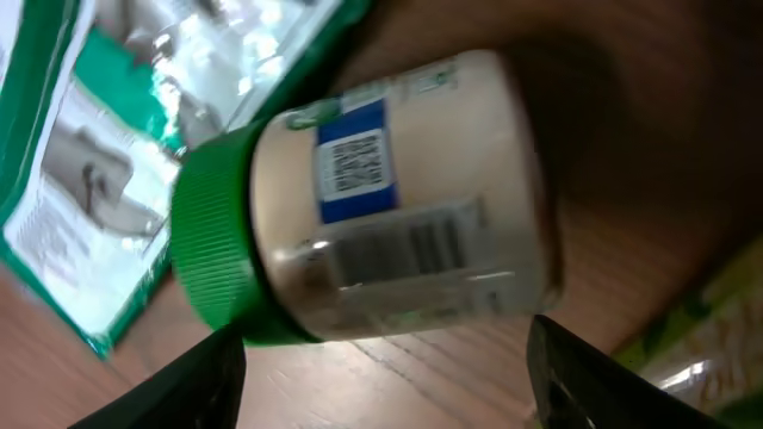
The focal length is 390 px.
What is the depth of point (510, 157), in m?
0.071
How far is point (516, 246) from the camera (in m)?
0.072
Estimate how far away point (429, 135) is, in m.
0.075
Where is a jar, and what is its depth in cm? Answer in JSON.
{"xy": [364, 225], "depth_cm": 7.6}
